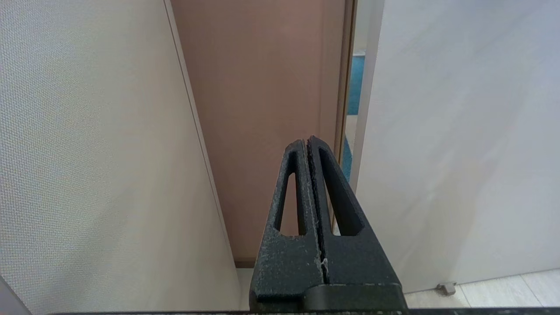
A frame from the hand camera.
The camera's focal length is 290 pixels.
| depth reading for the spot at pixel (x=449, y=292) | 78.6 cm |
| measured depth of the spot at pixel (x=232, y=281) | 77.3 cm |
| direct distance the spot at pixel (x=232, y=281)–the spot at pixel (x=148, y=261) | 50.7 cm |
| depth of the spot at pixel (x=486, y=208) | 63.2 cm |
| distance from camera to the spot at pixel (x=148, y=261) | 31.4 cm |
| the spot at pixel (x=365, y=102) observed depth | 48.4 cm |
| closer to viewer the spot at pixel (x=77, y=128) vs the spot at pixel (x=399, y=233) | The spot at pixel (x=77, y=128) |
